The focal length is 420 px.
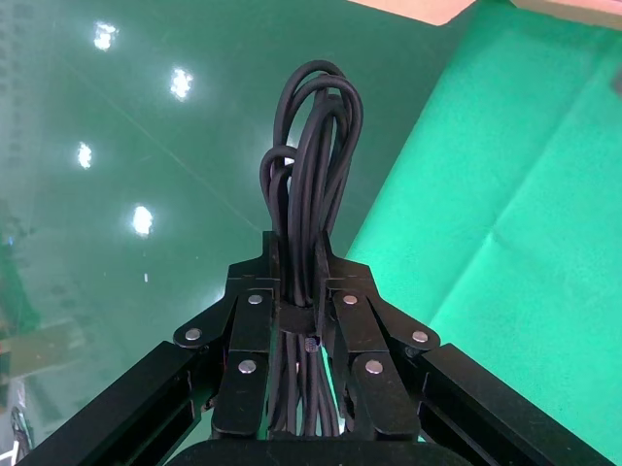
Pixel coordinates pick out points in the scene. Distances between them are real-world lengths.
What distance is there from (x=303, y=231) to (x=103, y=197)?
0.781 meters

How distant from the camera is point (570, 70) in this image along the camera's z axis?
0.354m

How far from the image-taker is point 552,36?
0.358m

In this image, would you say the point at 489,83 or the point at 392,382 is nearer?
the point at 392,382

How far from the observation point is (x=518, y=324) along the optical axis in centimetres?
39.8

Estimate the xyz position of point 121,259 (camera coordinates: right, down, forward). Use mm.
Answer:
(-373, 52, 801)

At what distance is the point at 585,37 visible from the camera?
13.61 inches

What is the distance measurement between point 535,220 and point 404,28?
219 millimetres

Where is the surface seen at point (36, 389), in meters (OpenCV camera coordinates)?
(-0.861, 0.493, 1.239)

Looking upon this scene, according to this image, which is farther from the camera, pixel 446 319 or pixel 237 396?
pixel 446 319

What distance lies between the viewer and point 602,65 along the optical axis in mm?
343

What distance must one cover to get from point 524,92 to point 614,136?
0.075m

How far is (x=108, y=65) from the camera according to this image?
2.405 ft

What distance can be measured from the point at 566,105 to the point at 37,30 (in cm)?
102.7

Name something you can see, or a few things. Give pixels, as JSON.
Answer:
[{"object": "looped black data cable", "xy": [309, 165]}]

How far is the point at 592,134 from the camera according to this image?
351 millimetres

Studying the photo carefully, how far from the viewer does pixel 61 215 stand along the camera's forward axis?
3.082 feet

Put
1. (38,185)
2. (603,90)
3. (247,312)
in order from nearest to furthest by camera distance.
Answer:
(247,312) < (603,90) < (38,185)
